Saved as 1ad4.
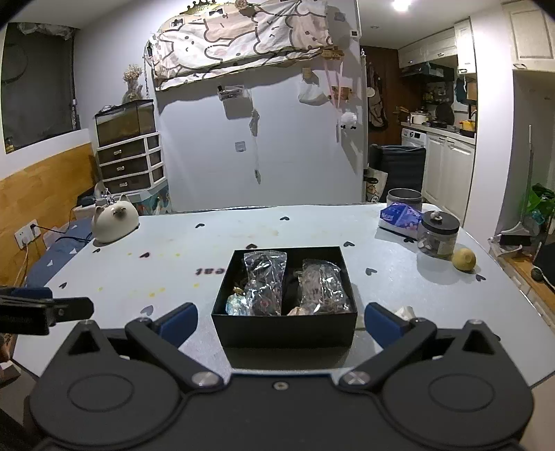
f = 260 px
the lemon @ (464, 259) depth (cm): 45.3
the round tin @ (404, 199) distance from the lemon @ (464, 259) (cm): 27.8
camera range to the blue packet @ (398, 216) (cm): 61.1
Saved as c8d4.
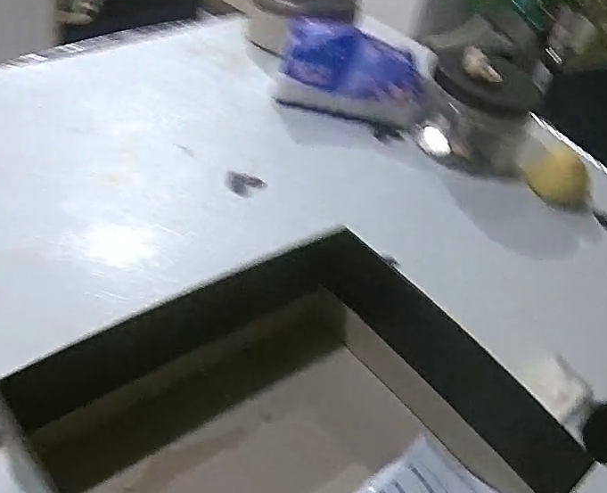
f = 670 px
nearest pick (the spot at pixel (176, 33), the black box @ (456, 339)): black box @ (456, 339)
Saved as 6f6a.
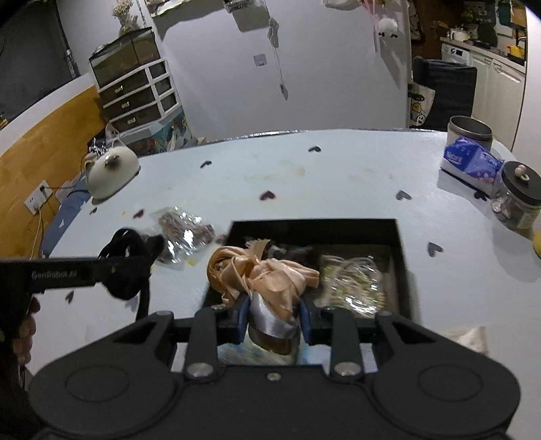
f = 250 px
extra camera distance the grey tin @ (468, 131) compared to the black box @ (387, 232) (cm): 10.1
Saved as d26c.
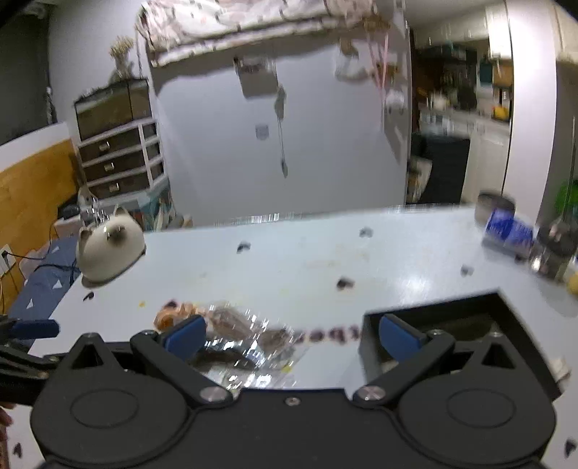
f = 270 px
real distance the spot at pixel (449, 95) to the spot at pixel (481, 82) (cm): 53.7
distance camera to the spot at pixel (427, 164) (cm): 119.9
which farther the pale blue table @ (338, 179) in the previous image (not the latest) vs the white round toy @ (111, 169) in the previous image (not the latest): white round toy
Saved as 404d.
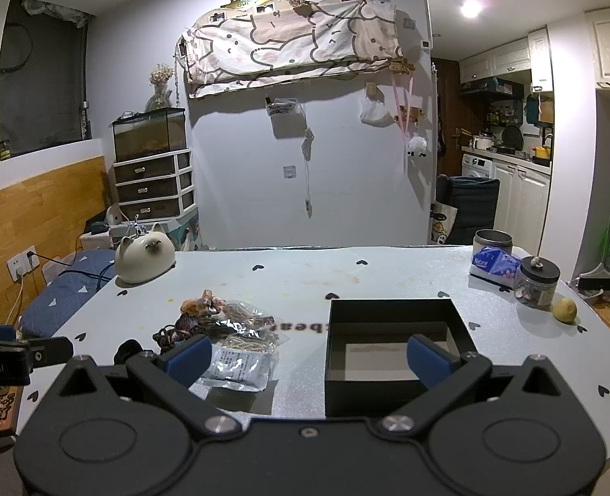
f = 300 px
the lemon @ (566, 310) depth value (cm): 42.0
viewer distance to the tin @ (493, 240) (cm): 68.0
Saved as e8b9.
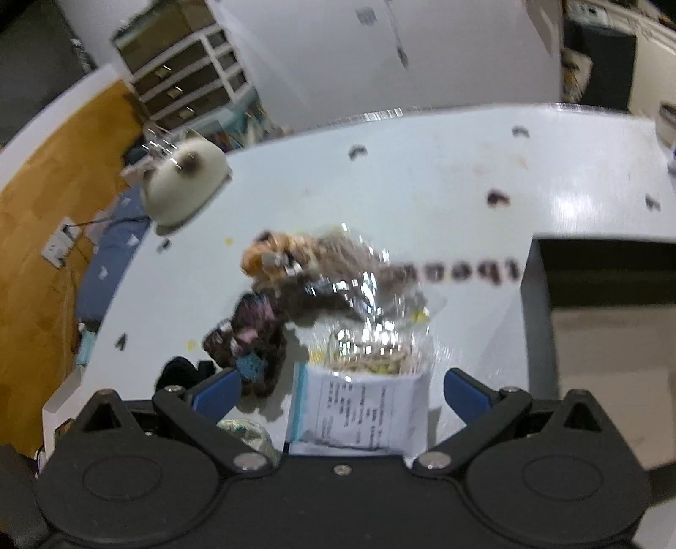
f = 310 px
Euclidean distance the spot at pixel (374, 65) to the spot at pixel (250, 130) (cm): 49.1
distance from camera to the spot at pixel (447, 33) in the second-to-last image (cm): 192.2
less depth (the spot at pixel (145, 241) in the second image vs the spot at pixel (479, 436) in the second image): spot at pixel (479, 436) in the second image
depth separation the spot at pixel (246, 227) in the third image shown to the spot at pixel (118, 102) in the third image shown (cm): 60.9
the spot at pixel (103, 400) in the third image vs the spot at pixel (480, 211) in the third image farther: spot at pixel (480, 211) in the third image
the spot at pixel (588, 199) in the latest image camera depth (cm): 28.0
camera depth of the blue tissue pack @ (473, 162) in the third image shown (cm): 33.0
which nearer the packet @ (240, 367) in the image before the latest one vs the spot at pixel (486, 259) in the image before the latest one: packet @ (240, 367) in the image before the latest one
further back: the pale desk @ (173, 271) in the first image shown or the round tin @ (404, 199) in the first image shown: round tin
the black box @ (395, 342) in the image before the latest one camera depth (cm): 45.3
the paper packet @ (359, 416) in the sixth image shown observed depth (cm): 20.0
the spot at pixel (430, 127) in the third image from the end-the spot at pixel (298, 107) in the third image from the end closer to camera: spot at pixel (298, 107) in the third image from the end
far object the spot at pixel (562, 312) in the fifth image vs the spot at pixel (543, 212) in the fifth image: spot at pixel (543, 212) in the fifth image
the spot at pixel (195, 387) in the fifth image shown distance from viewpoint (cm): 38.5
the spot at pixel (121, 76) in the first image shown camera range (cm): 107.2
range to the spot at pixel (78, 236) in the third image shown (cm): 49.8
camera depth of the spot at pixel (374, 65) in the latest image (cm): 87.1
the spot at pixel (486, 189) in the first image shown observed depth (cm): 145.2
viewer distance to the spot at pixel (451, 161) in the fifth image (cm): 312.5
